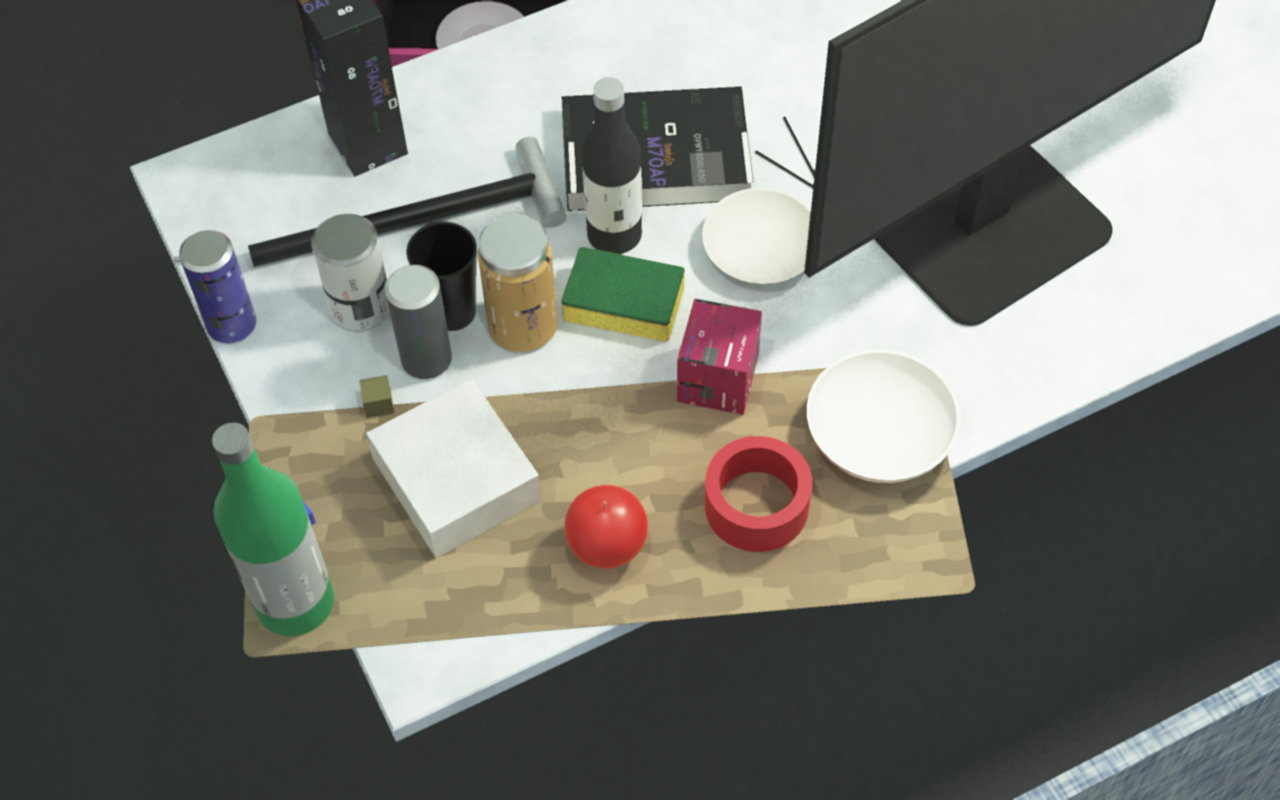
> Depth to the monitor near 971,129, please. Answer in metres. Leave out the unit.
1.77
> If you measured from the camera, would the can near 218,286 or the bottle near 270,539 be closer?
bottle
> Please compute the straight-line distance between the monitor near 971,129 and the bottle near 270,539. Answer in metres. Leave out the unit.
0.76
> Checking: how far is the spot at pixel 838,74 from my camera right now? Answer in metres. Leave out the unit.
1.55
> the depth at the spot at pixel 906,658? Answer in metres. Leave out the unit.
2.42
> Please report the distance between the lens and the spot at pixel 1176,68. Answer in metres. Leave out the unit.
2.10
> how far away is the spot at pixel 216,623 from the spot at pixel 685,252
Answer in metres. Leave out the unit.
0.91
